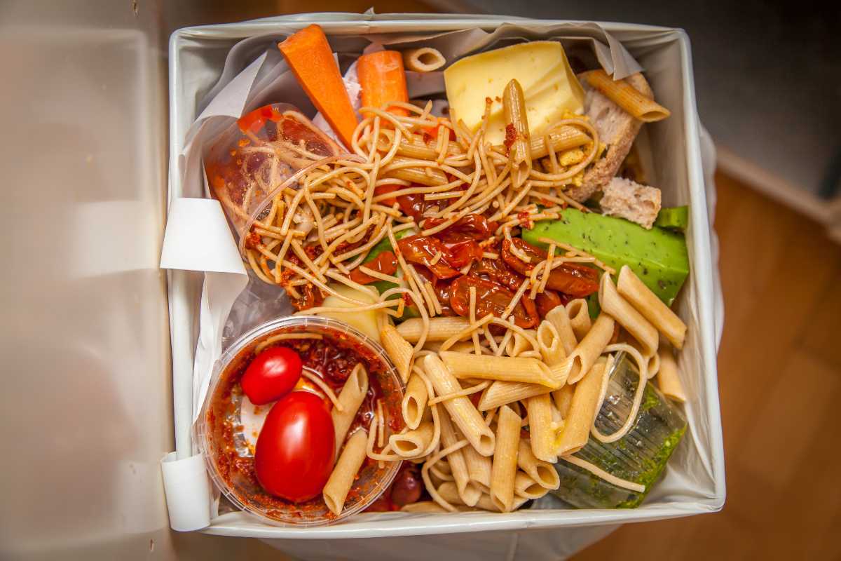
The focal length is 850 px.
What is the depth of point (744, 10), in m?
0.457
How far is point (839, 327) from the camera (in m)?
0.518
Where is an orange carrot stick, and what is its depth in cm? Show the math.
Pixel: (320, 78)
Edges: (297, 32), (350, 146)
Apparent size = sqrt((350 - 297)^2 + (146 - 32)^2) = 126 px
True size: about 5.5 cm
Distance from the camera = focal length * true size / apparent size = 850 * 5.5 / 126 = 37.1 cm
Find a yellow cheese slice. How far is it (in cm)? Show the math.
Pixel: (531, 76)
Edges: (447, 92), (577, 81)
Apparent size = sqrt((577 - 447)^2 + (92 - 81)^2) = 130 px
True size: about 5.9 cm
Distance from the camera = focal length * true size / apparent size = 850 * 5.9 / 130 = 38.6 cm
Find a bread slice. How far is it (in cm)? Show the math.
Pixel: (610, 134)
Edges: (584, 200), (631, 74)
Apparent size = sqrt((631 - 584)^2 + (200 - 74)^2) = 134 px
True size: about 6.1 cm
Distance from the camera = focal length * true size / apparent size = 850 * 6.1 / 134 = 38.7 cm
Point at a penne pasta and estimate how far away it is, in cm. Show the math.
Pixel: (497, 367)
Edges: (441, 358), (551, 376)
Apparent size = sqrt((551 - 441)^2 + (376 - 358)^2) = 111 px
True size: about 4.8 cm
Distance from the camera = focal length * true size / apparent size = 850 * 4.8 / 111 = 36.8 cm
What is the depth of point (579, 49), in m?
0.398
